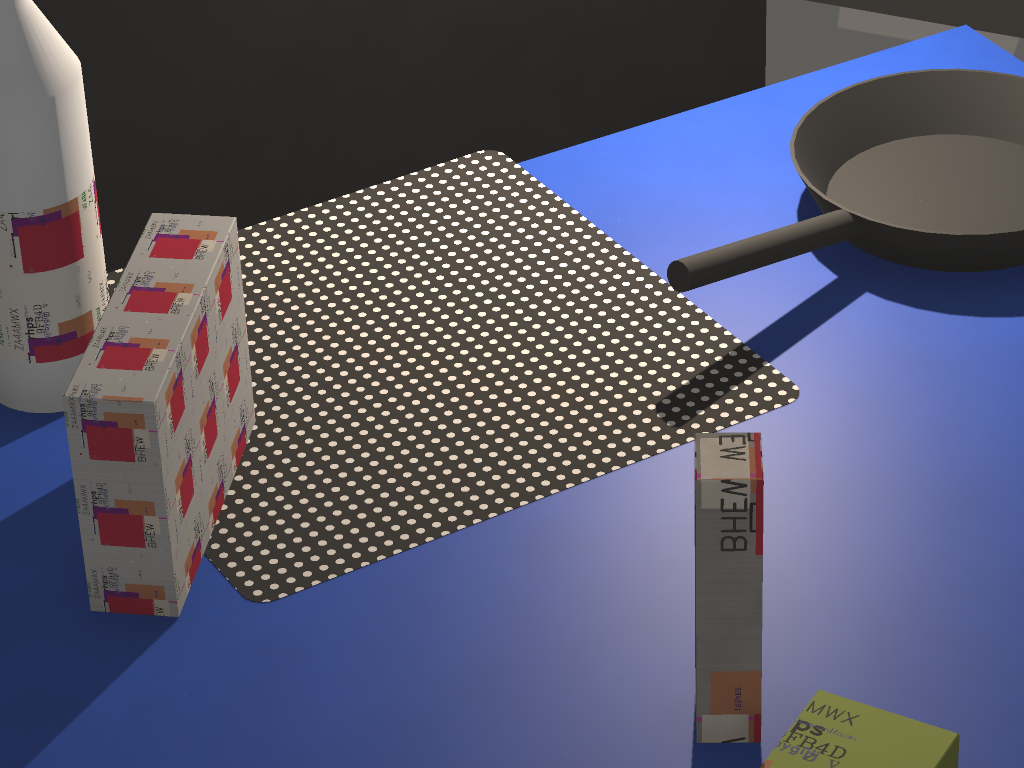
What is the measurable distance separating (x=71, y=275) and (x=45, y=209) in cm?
5.5

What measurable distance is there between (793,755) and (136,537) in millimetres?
421

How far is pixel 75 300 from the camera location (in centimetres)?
213.4

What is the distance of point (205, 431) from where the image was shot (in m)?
2.02

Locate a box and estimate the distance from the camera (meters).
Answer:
[161,414], 1.911 meters

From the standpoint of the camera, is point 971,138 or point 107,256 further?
point 107,256

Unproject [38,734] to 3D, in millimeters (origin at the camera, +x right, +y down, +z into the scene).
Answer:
(-275, 204, 1894)

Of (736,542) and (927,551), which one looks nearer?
(736,542)

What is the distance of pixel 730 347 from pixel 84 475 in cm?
49.5

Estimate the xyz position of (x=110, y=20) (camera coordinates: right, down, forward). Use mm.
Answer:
(-315, -285, 2558)

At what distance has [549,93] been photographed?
281.0cm

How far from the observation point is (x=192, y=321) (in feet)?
6.47

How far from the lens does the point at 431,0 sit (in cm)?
270.2

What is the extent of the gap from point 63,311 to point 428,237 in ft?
1.05

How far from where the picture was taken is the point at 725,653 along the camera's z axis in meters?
1.83

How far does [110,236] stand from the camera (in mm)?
2655

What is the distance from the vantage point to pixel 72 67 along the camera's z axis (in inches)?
81.48

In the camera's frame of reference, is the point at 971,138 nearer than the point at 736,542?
No
